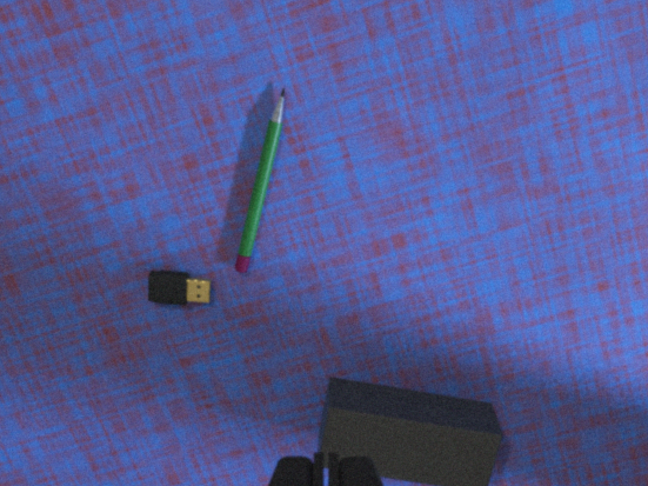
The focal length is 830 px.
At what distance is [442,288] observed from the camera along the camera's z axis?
0.44 metres

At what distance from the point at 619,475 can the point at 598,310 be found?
0.349 feet

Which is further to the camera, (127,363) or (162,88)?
(127,363)

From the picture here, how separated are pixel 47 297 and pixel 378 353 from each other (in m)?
0.18

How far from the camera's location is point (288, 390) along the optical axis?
0.46 meters

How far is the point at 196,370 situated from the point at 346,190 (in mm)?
132

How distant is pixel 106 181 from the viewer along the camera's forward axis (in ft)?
1.40

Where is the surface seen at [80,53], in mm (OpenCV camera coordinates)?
(-119, -92, 405)

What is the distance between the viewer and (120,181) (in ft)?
1.40

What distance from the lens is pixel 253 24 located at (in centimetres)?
40.0

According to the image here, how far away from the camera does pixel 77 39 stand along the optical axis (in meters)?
0.40

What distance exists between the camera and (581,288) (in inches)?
17.36

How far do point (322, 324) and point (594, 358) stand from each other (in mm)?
150

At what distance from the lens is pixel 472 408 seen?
0.45 m

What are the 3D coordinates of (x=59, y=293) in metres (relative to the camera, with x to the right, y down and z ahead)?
(-0.143, 0.027, 0.446)

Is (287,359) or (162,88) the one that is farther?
(287,359)
